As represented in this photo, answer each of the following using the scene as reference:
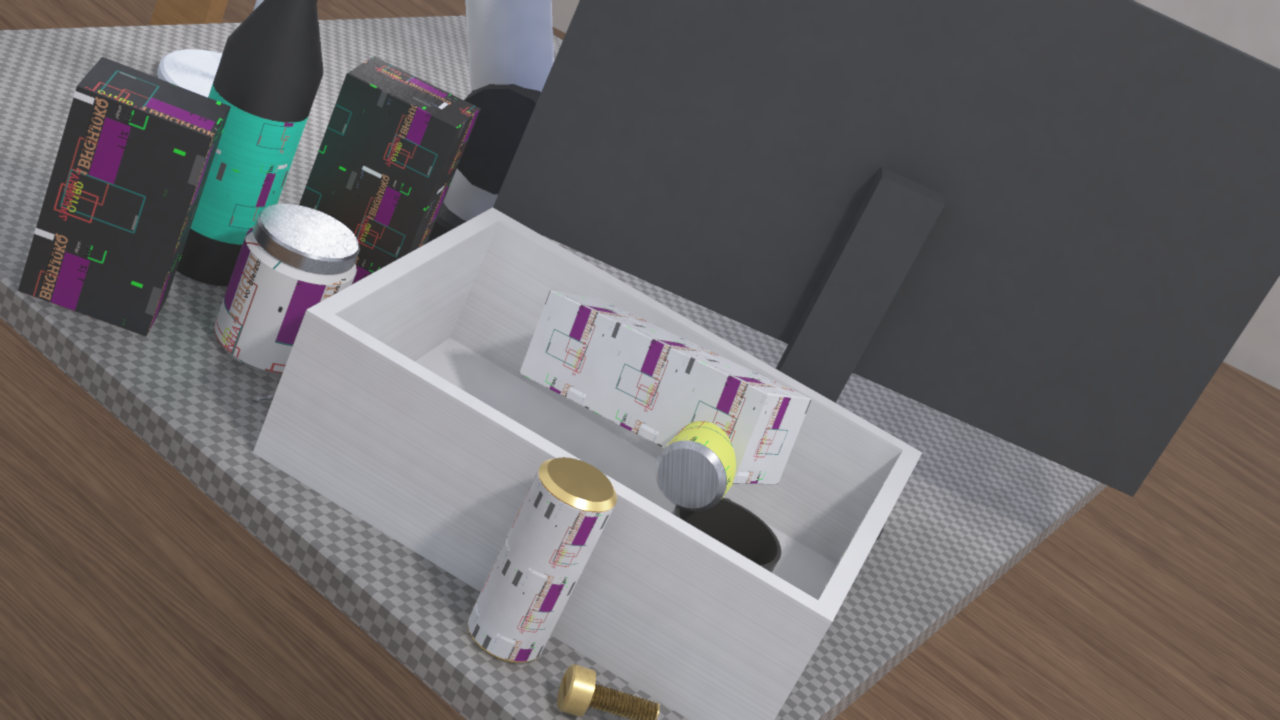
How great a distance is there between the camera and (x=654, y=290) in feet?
5.596

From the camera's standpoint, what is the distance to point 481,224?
1369 mm

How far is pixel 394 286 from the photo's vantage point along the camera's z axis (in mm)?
1235

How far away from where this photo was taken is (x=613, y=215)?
142.5 cm

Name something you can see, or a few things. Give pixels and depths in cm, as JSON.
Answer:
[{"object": "jar", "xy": [282, 282], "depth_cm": 124.2}]

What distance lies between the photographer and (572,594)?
3.732 feet

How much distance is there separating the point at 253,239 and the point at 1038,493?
819mm

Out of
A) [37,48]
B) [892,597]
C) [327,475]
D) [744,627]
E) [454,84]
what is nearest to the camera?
[744,627]

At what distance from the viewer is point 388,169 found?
4.606 ft

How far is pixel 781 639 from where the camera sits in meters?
1.095

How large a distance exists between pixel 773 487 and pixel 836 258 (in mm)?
194

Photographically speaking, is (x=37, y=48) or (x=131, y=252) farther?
(x=37, y=48)

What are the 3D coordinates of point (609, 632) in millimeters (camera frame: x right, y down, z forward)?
(-20, 181, 1137)

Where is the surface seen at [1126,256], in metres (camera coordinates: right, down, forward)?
(0.395, -0.084, 1.393)

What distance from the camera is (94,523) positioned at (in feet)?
6.937

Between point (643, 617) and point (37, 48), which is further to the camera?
point (37, 48)

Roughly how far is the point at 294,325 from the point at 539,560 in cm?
31.0

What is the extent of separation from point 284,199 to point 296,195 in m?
0.019
